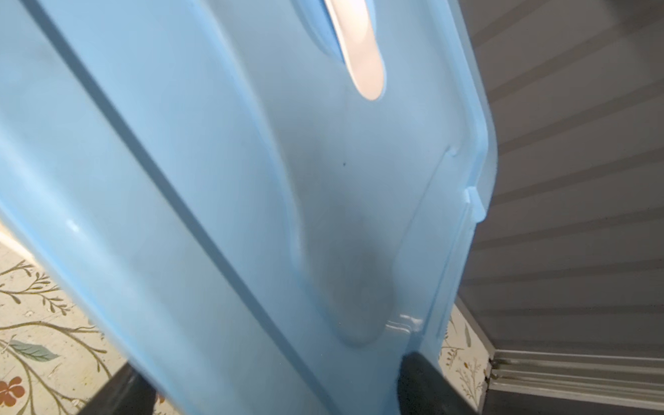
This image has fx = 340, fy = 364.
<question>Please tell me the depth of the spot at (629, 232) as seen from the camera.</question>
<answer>40.2 centimetres.</answer>
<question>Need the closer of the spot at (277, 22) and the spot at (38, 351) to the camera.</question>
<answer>The spot at (277, 22).</answer>
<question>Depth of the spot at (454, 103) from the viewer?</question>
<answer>20.7 centimetres.</answer>
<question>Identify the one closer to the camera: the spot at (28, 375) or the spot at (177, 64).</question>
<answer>The spot at (177, 64).</answer>
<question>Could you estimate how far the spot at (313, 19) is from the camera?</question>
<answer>10.7 centimetres.</answer>
